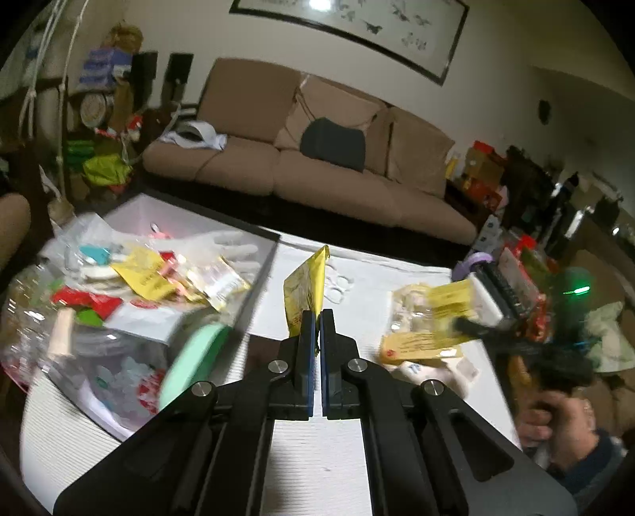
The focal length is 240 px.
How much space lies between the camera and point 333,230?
112.1 centimetres

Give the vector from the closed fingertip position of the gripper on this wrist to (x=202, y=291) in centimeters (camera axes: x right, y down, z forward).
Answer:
(-12.8, 0.5, 12.5)

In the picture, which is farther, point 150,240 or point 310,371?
point 150,240

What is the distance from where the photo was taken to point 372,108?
1321 mm

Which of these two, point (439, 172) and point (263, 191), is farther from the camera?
point (439, 172)

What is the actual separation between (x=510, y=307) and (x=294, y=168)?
0.99 meters

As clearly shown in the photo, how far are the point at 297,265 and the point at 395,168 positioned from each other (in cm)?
128.7

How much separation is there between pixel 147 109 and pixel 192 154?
1.091 feet

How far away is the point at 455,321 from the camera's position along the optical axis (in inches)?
9.26

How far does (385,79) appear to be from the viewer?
1.38 m

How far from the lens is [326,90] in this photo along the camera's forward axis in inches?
47.33

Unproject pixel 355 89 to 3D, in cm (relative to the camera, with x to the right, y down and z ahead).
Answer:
(26.4, -109.8, 133.1)

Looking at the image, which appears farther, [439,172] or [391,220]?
[439,172]

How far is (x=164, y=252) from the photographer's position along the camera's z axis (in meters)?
0.30

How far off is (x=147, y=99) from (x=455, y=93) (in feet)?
7.88

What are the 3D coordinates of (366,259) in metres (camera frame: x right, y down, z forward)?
(0.126, 0.007, 0.595)

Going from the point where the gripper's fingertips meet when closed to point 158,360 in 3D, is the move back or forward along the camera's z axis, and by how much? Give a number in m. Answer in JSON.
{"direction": "forward", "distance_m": 0.039}

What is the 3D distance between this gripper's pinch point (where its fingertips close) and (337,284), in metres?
0.37

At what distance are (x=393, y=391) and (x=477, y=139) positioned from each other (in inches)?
97.79

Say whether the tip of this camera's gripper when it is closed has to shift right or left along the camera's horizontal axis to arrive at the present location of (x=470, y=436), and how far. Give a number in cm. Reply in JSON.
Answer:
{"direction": "right", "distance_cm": 4.6}

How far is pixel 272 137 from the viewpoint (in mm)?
1307

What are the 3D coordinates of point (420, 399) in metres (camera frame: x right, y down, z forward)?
(0.035, 0.047, 0.065)

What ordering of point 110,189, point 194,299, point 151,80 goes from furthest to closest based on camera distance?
point 151,80 → point 110,189 → point 194,299

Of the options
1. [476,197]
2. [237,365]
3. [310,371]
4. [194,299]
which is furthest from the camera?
[476,197]

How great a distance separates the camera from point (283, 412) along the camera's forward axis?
6.7 cm

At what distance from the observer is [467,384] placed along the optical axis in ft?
1.13

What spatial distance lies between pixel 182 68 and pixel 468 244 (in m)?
2.15
